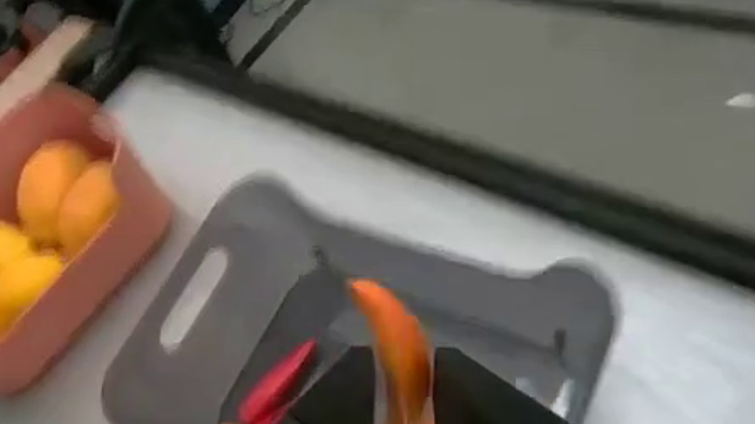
Operator: Vertically, in the gripper's view, how far is the red pepper located at (272, 389) from the jaws' center line?
Robot: 110 millimetres down
Operator: What is the forward (approach-axis) distance from the jaw tips to the red pepper located at (272, 389)?
Robot: 162 millimetres
Operator: What lateral offset separates the red pepper located at (272, 389) from the gripper's fingertips?
Robot: 55 millimetres left
